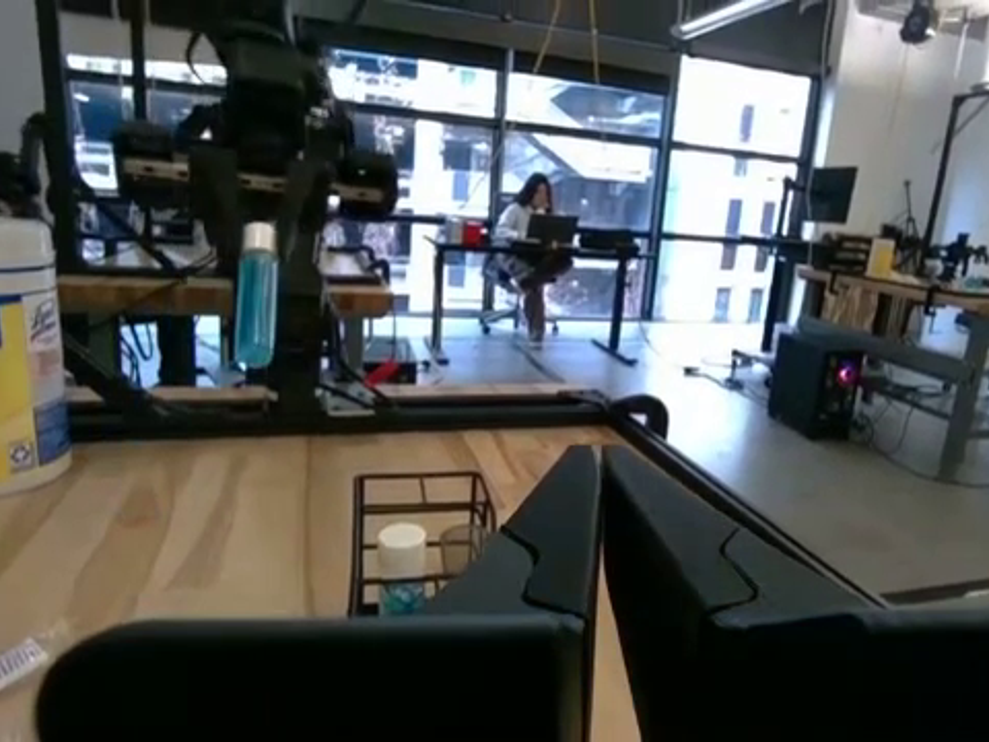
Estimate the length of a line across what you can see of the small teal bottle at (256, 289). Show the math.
Actual size ~ 8.8 cm
Edge pixels: (252, 368), (261, 224)
Apparent size = sqrt((261 - 252)**2 + (368 - 224)**2) = 144 px
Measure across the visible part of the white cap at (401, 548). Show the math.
Actual size ~ 2.7 cm
Edge pixels: (401, 522), (401, 578)
Apparent size = 578 - 522 = 56 px
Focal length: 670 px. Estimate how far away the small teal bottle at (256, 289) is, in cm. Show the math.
Depth = focal length * actual size / apparent size = 670 * 8.8 / 144 = 40.9 cm
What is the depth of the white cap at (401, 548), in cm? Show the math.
Depth = focal length * actual size / apparent size = 670 * 2.7 / 56 = 32.3 cm
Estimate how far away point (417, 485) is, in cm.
62.9
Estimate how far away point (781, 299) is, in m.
4.47
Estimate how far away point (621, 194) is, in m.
4.91
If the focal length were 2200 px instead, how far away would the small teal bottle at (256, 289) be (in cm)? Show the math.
Depth = focal length * actual size / apparent size = 2200 * 8.8 / 144 = 134.4 cm
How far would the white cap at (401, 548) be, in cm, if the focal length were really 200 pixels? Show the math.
Depth = focal length * actual size / apparent size = 200 * 2.7 / 56 = 9.6 cm
